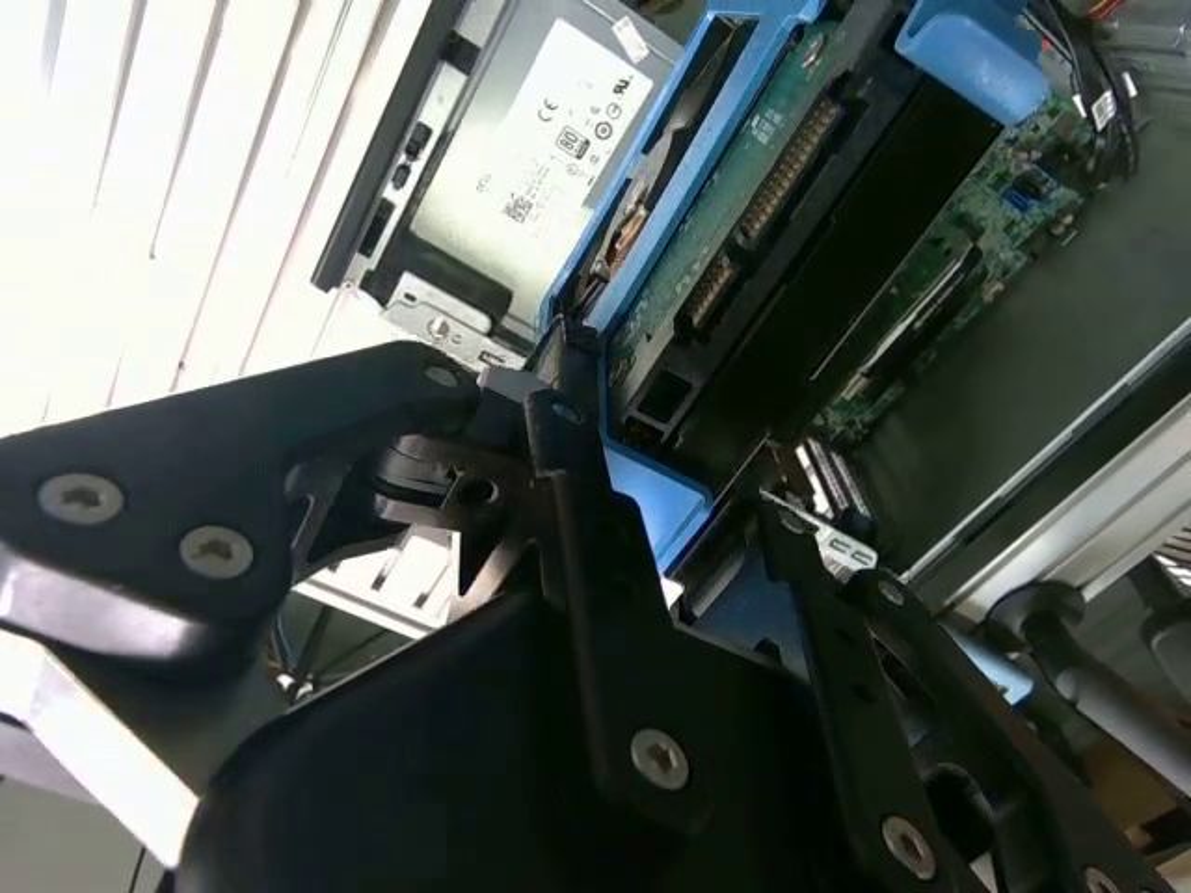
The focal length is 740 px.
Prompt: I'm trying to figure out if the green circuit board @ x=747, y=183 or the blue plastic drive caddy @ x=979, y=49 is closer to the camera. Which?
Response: the blue plastic drive caddy

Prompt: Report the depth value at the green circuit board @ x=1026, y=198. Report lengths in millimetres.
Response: 432 mm

